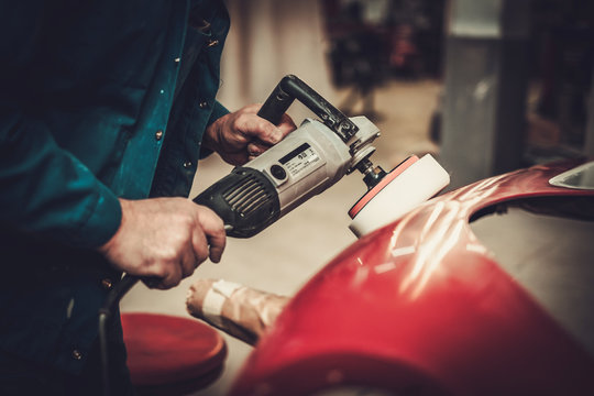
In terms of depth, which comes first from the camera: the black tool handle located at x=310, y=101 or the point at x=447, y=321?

point at x=447, y=321

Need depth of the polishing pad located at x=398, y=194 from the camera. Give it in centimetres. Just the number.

118.6

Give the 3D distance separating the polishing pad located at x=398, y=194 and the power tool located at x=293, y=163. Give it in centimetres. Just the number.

16.5

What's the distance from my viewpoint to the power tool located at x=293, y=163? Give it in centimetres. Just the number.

124.9

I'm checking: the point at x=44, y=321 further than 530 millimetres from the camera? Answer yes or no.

Yes.

